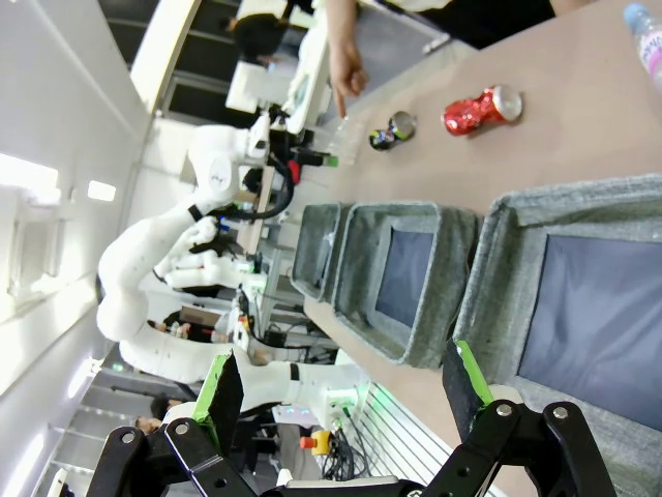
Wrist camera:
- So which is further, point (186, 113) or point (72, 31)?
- Point (186, 113)
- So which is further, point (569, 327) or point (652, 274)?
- Point (569, 327)
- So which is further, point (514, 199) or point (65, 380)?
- Point (65, 380)
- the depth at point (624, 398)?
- 9.5 in
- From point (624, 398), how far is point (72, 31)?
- 127.7 in
